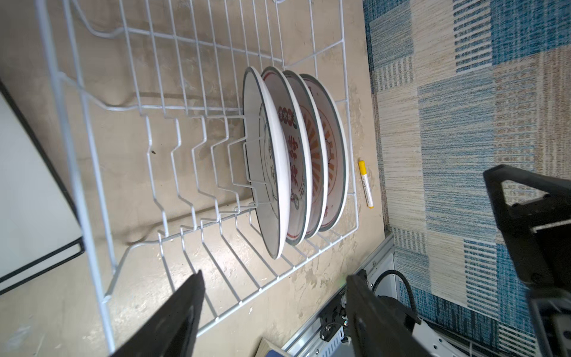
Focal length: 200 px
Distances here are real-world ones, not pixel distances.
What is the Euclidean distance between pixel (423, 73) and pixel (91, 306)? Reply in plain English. About 79.0 cm apart.
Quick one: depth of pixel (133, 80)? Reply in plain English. I'd say 23.9 cm.
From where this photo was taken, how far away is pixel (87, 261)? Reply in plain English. The depth is 21.6 cm.
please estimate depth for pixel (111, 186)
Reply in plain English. It's about 22.8 cm away.
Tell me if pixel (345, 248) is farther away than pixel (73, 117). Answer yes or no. yes
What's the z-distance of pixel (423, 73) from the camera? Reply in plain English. Estimated at 54.1 cm.
